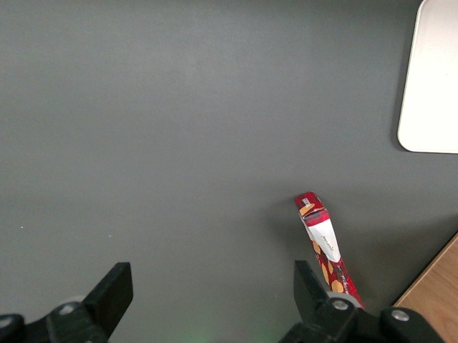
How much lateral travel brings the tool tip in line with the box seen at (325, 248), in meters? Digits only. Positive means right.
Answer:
0.172
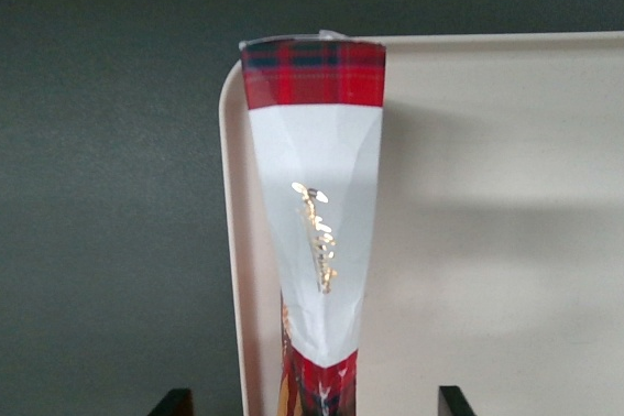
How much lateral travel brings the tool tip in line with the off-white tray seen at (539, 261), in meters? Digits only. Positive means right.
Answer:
0.119
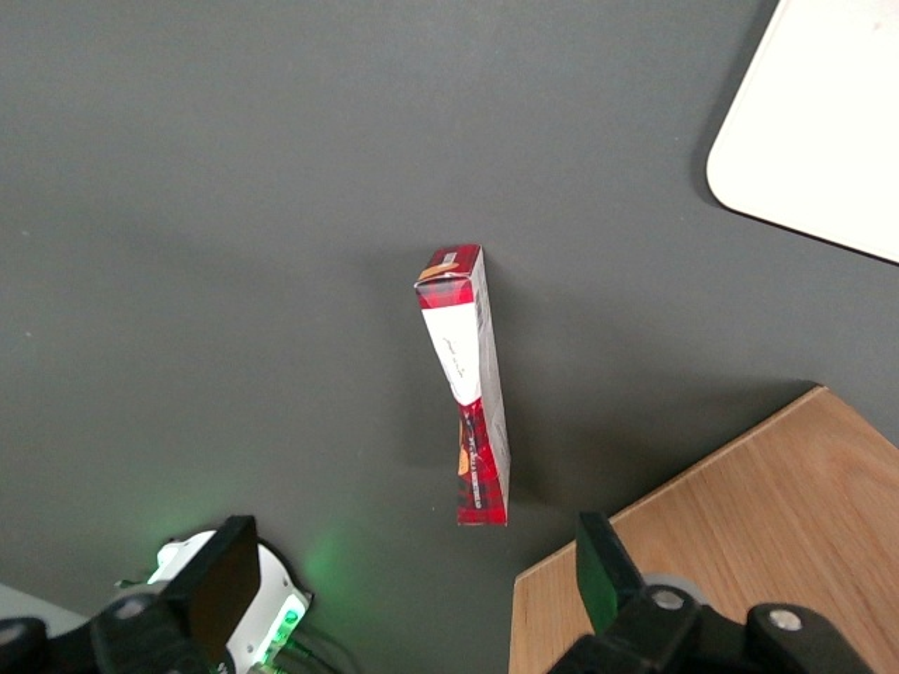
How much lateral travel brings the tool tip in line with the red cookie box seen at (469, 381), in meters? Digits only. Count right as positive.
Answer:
0.025
